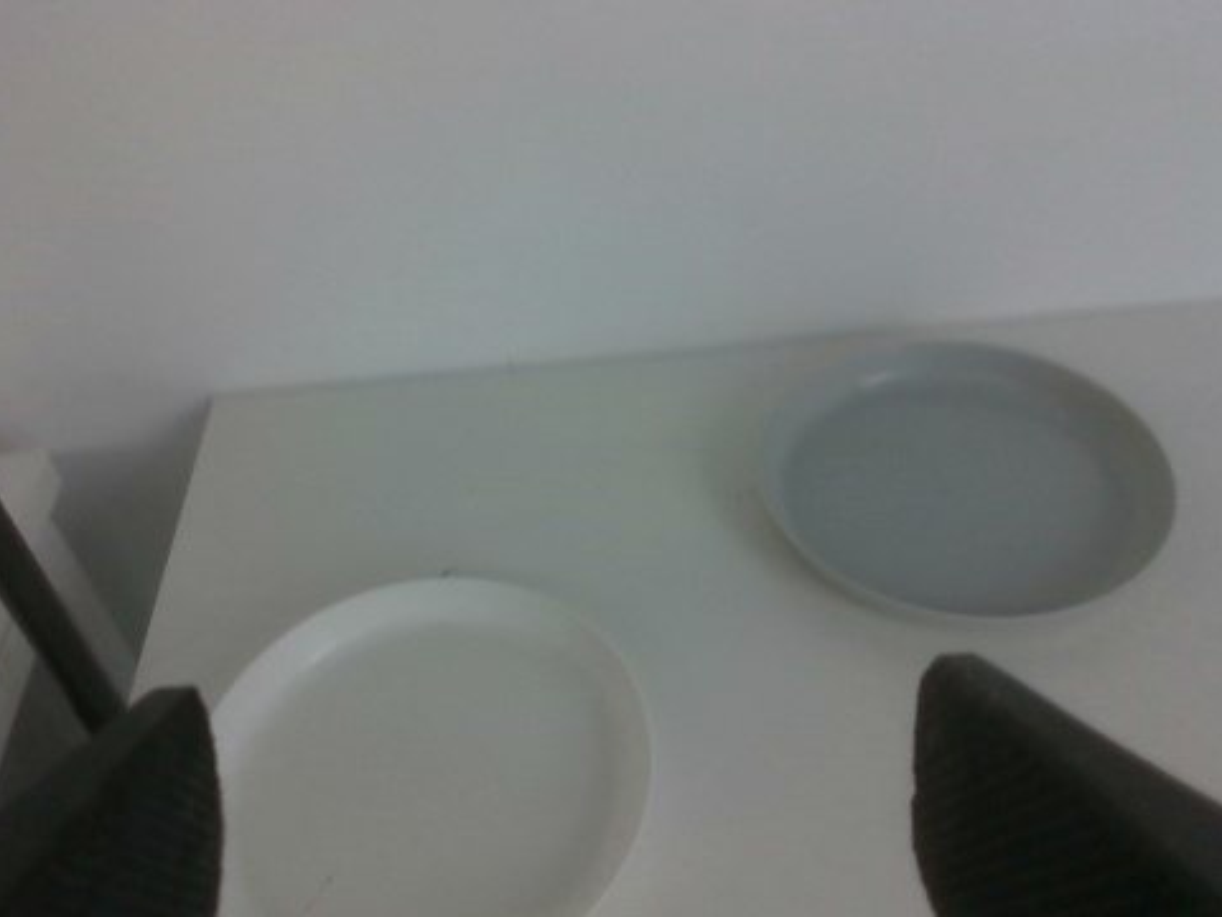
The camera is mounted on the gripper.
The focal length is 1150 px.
[request] The grey-blue bowl @ column 968, row 480 width?
[reply] 7.5in
[request] Which one's nearer, the white bowl @ column 426, row 750 or the grey-blue bowl @ column 968, row 480?
[reply] the white bowl
[request] Please estimate how far the grey-blue bowl @ column 968, row 480 lies from the white bowl @ column 426, row 750.
[reply] 11.5in
